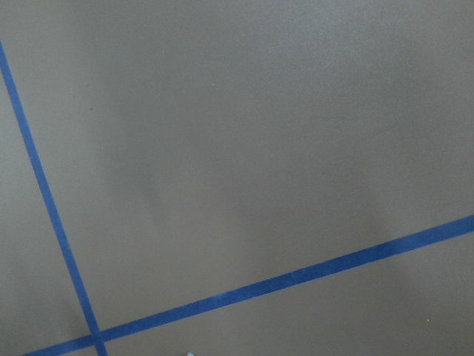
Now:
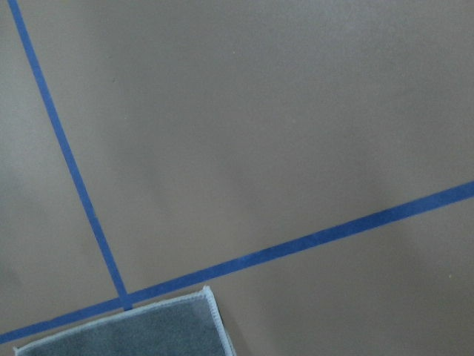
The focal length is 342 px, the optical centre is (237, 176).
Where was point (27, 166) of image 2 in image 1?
[1, 194]
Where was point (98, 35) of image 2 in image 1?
[77, 64]
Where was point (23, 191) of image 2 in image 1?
out of view
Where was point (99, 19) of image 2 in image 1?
[78, 47]
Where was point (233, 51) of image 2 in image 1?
[212, 84]
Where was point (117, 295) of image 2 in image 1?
[88, 332]
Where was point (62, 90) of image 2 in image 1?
[39, 117]
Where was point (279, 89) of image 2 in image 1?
[258, 123]
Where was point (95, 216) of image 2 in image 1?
[68, 248]
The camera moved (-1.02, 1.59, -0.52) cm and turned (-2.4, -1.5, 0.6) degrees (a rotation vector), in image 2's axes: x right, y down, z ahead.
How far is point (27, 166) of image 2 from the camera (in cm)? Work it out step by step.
Same point in image 1: (1, 194)
Lens distortion: small
Corrected for the turn = (1, 194) rotated by (2.4, 1.5, -0.6) degrees = (14, 182)
Disparity in y = 182 − 166 = 16 px
Pixels from centre = 182 − 176 = 6 px
Depth = (focal length × move down − pixels from centre × move ahead) / disparity = (342 × 1.59 − 6 × (-0.52)) / 16 = (543.78 − (-3.12)) / 16 = 546.9 / 16 = 34.2 cm
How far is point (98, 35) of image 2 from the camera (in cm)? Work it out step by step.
Same point in image 1: (77, 64)
Lens distortion: small
Corrected for the turn = (77, 64) rotated by (2.4, 1.5, -0.6) degrees = (84, 51)
Disparity in y = 51 − 35 = 16 px
Pixels from centre = 51 − 176 = -125 px
Depth = (focal length × move down − pixels from centre × move ahead) / disparity = (342 × 1.59 − (-125) × (-0.52)) / 16 = (543.78 − 65) / 16 = 478.78 / 16 = 29.9 cm
